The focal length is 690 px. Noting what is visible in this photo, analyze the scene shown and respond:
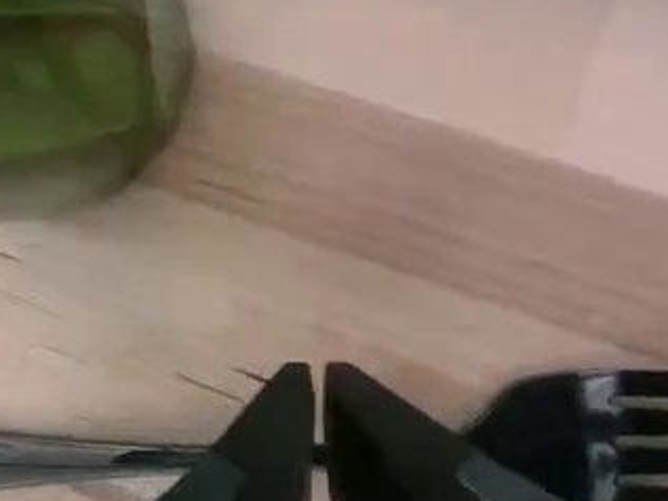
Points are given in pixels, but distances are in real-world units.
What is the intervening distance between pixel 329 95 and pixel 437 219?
31 millimetres

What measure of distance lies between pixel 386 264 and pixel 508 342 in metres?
0.03

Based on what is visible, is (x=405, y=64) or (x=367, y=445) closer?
(x=367, y=445)

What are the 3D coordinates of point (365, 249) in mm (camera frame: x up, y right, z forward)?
(0, 5, 130)

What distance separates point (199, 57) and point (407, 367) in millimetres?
71

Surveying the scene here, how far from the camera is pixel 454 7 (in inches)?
5.19

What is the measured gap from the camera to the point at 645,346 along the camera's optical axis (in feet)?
0.42

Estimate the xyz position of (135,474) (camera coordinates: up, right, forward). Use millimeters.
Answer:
(-44, -38, 127)

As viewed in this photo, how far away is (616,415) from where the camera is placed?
12.8 centimetres

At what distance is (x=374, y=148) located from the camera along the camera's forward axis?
131 millimetres

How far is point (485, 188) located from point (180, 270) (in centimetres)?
5.9

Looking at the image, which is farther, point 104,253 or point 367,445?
point 104,253

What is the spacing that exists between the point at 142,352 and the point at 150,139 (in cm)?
4.1

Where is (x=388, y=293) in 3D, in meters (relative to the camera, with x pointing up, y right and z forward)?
(-0.008, 0.010, 0.129)

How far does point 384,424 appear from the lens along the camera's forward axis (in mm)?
81

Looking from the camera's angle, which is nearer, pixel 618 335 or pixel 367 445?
pixel 367 445

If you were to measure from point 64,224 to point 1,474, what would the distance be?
51 millimetres

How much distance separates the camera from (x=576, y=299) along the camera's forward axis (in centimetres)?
12.9

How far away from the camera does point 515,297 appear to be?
0.13 m

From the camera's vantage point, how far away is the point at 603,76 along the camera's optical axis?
0.13 metres

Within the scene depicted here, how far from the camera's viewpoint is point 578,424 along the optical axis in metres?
0.13
